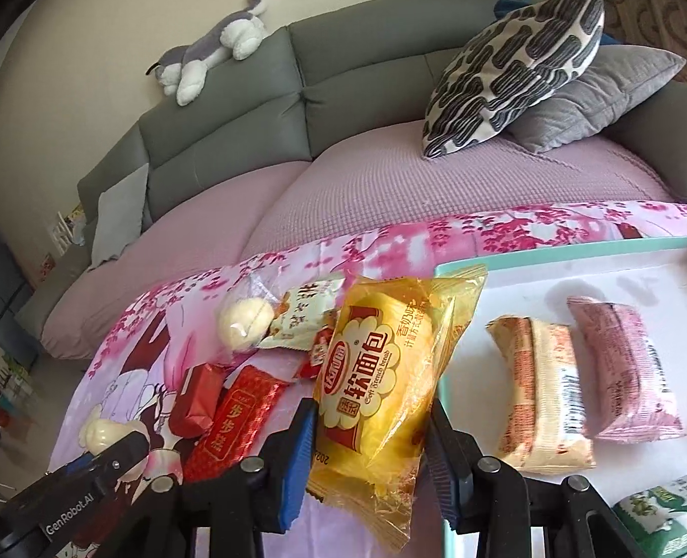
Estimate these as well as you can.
> i need the depth for the point at <401, 538>
Round it. Spell it out.
Eight centimetres
> From where this photo was taken, how far away is the beige packet at <542, 398>? Round it. Spell it out.
Twelve centimetres
> Depth of the pink packet at <623, 372> from the viewer? Round it. Spell it out.
Eleven centimetres
> If you measured from the camera, would the yellow soft-bread packet at <381, 372> or the teal-rimmed white tray at <613, 252> be closer?
The yellow soft-bread packet
> Taking 60 centimetres as the threshold, is the point at <278, 125> beyond it from the camera? Answer yes or no.
Yes
> Which of these two is further from the camera: the point at <124, 165>, the point at <540, 221>?
The point at <124, 165>
> The point at <310, 294> and the point at <263, 149>: which one is nearer to the camera?
The point at <310, 294>
> Find the real distance, not the image one, between the teal-rimmed white tray at <613, 252> and the yellow soft-bread packet at <381, 372>. Round it. Spell it out.
Twenty-four centimetres
